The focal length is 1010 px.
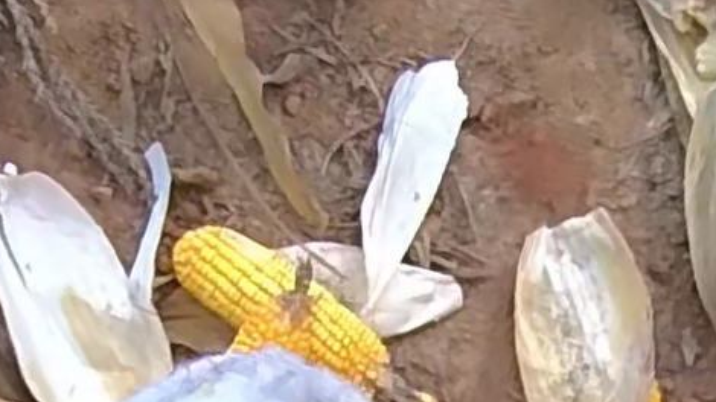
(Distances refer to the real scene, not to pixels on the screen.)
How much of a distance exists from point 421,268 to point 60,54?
0.30 m

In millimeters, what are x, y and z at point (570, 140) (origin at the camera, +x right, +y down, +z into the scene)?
(157, -44, 733)

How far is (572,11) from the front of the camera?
0.78m

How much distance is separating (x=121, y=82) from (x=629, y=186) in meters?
0.38

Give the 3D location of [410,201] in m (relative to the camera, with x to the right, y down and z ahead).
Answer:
(0.037, 0.000, 0.704)

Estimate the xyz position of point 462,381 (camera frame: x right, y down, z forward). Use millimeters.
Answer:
(71, 121, 685)

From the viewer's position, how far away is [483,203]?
2.374ft

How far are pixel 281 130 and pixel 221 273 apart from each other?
13.7cm

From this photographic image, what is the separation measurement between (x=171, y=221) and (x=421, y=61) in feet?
0.75

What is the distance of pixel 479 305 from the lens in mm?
699

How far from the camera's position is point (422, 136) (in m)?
0.72

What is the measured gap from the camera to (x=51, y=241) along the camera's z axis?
2.240 feet

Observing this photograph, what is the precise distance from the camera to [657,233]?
2.309ft

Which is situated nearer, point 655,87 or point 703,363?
point 703,363

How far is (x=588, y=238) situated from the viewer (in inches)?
26.96

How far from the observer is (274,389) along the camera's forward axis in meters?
0.25

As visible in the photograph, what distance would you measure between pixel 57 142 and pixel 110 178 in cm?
4.6

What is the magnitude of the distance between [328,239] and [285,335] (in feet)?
0.38

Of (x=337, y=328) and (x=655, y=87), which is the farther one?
(x=655, y=87)

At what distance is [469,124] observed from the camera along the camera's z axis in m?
0.75
